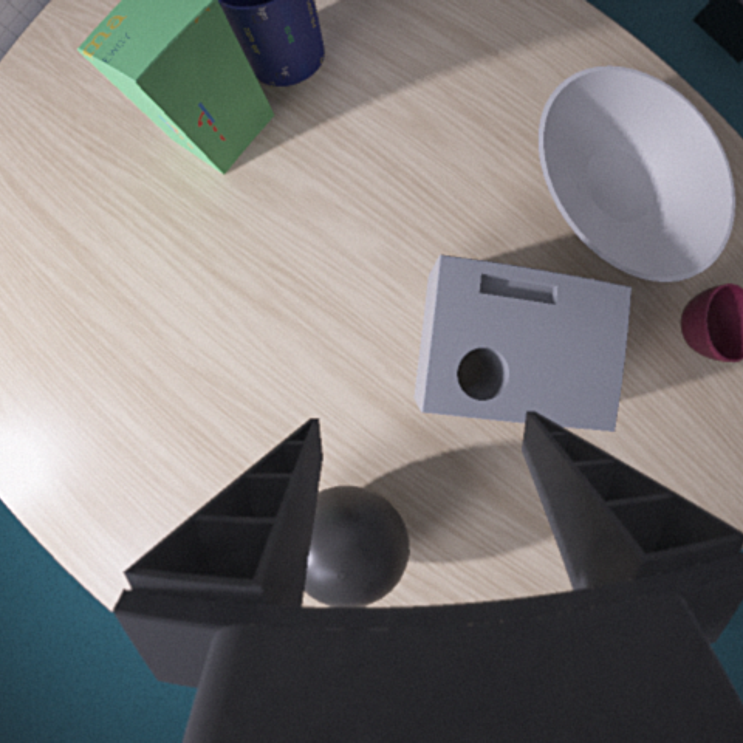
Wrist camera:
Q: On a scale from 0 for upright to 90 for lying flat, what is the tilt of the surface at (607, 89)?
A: About 47°
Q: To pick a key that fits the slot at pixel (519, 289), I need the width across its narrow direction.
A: About 1 cm
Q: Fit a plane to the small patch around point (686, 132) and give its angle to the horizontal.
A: About 43°
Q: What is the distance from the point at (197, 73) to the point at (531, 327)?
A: About 19 cm
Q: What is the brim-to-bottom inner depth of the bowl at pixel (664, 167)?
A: About 4 cm
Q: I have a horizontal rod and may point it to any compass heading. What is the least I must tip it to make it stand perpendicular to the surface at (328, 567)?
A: About 79°
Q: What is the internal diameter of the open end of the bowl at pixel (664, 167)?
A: About 13 cm
